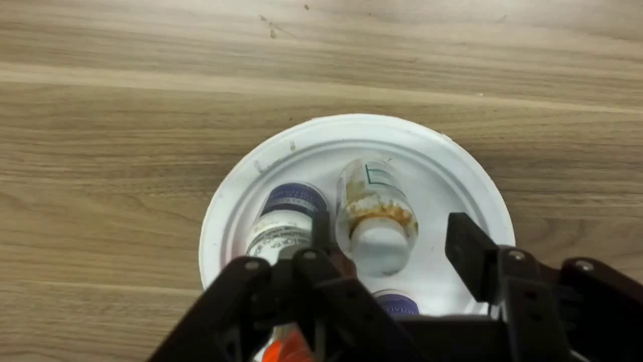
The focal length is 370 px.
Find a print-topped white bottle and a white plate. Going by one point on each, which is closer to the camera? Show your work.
Print-topped white bottle: at (376, 221), depth ~ 17.1 cm
White plate: at (304, 155), depth ~ 23.9 cm
Depths: 17.1 < 23.9
Closer: print-topped white bottle
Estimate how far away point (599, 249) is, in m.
0.266
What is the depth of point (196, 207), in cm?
26.6
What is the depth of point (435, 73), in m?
0.232
